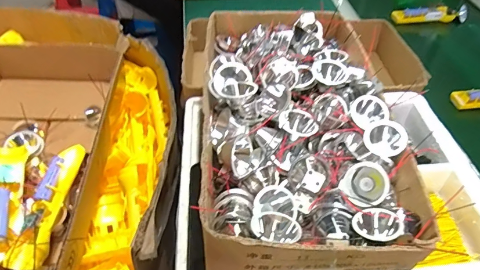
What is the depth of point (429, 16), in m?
0.967
